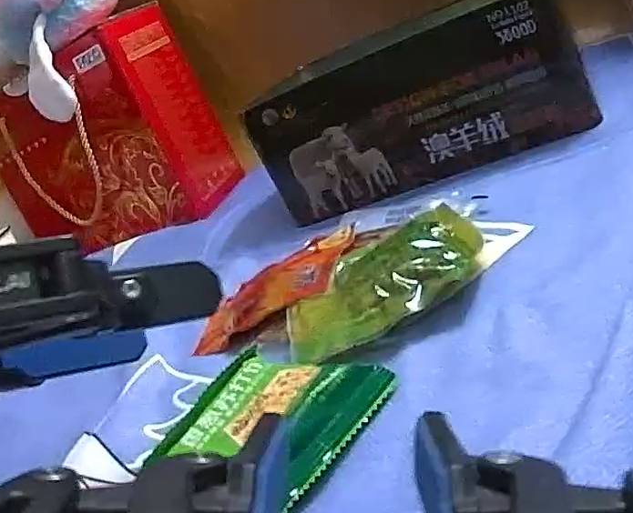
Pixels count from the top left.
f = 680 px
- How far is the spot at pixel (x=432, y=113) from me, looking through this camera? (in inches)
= 14.6
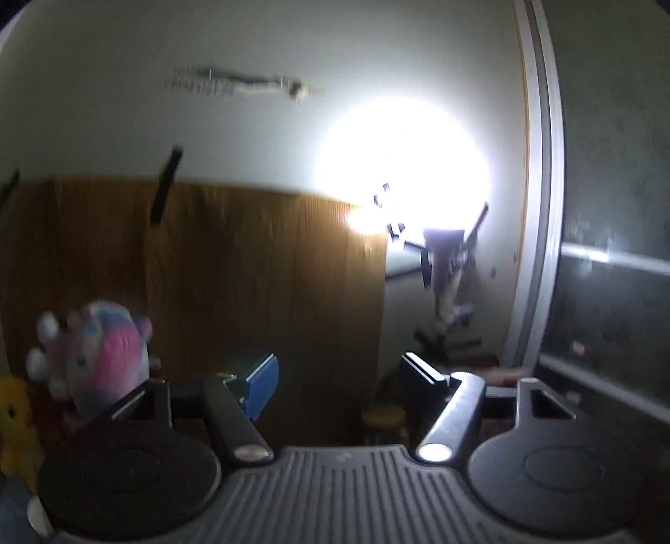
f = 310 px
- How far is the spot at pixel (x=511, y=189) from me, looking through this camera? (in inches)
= 26.0
